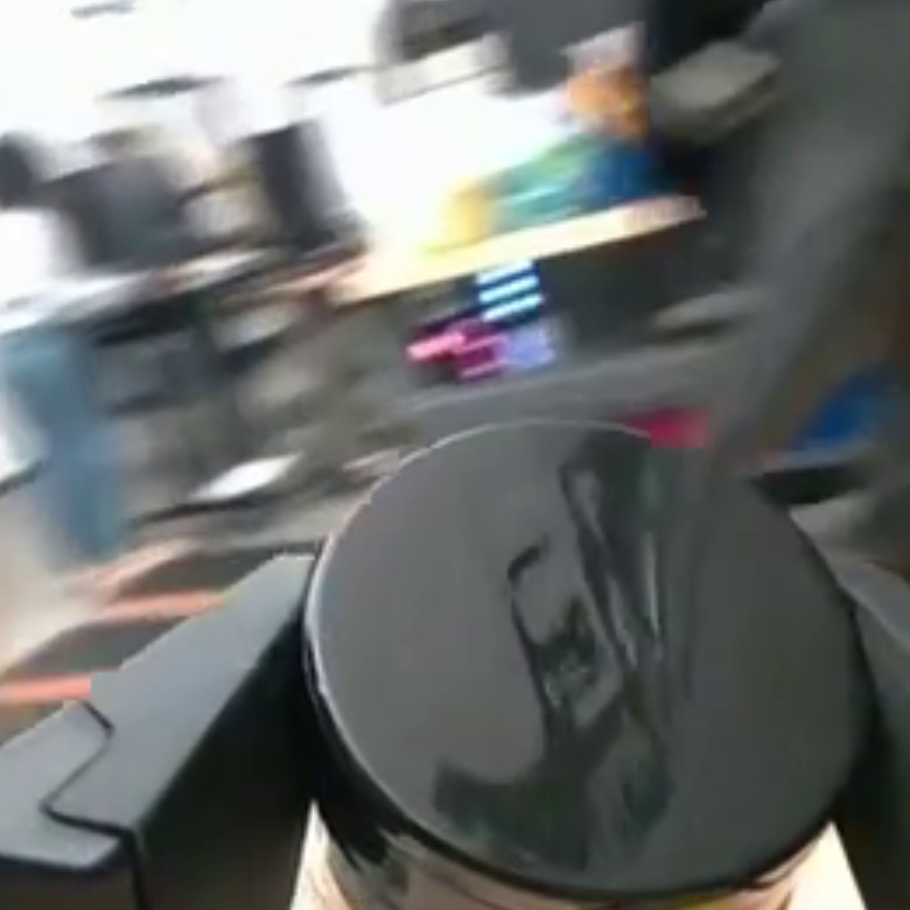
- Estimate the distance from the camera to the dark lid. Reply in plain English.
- Close to 8.5 cm.
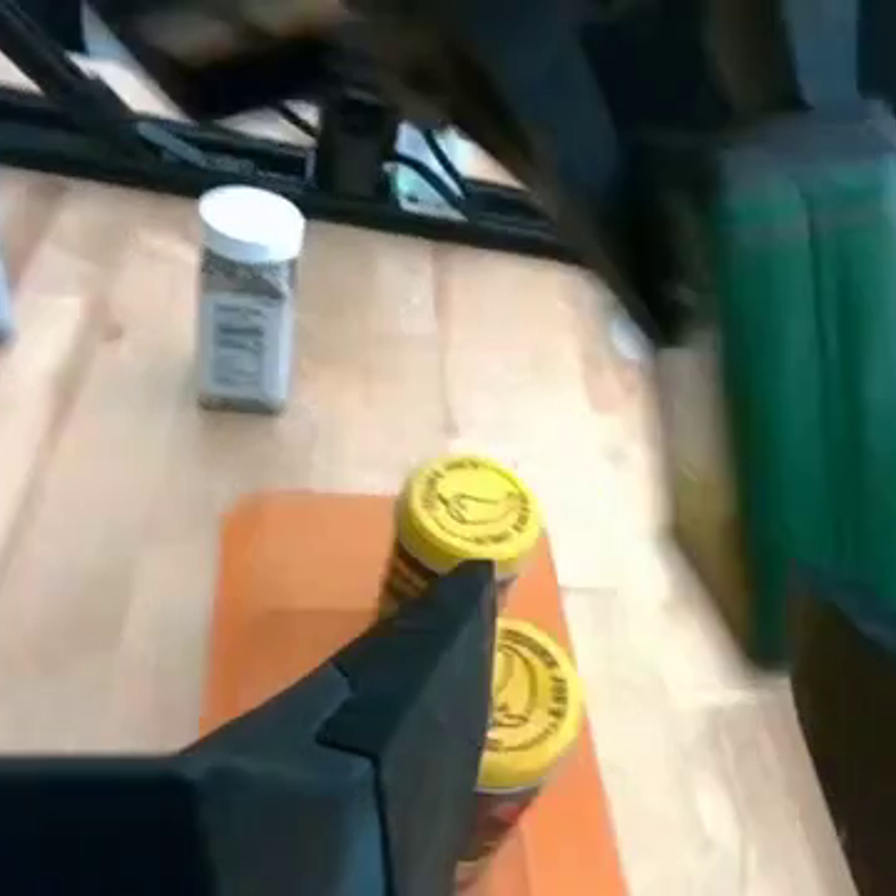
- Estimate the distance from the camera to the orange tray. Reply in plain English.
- Close to 30.7 cm.
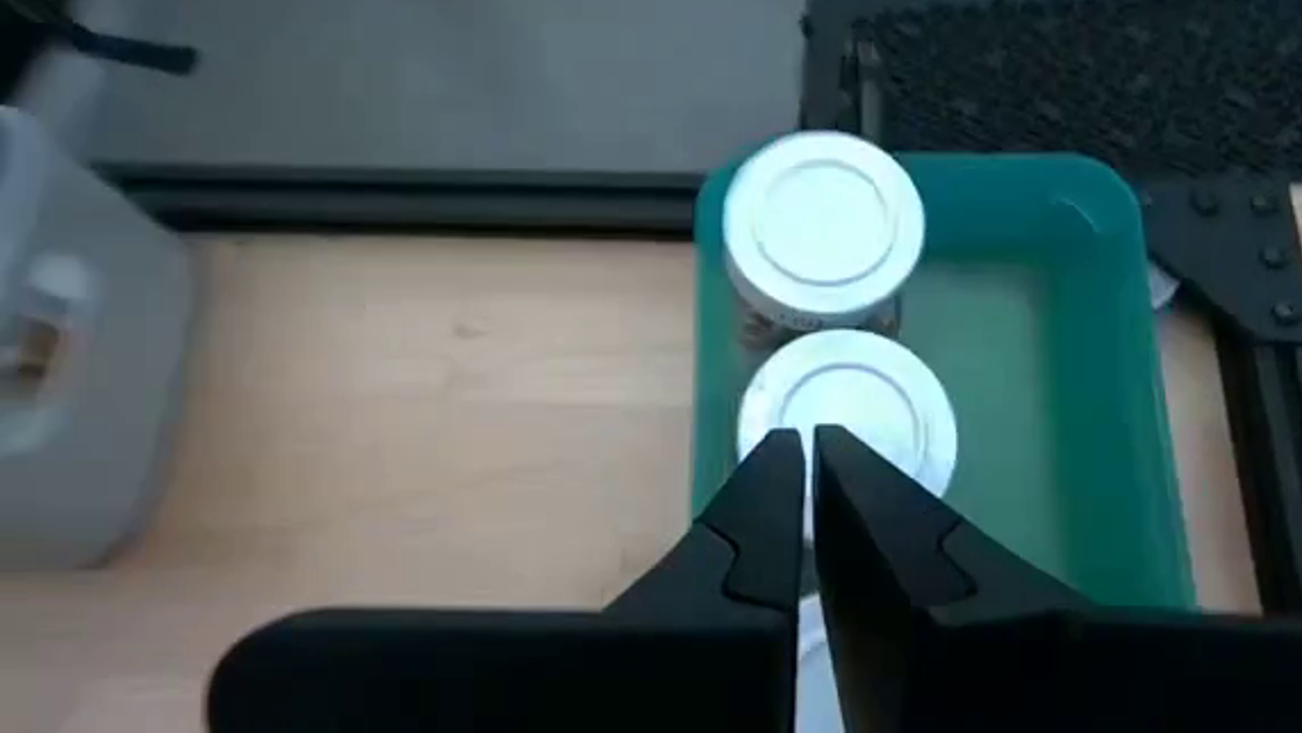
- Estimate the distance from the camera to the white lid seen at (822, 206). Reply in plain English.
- Close to 16.4 cm.
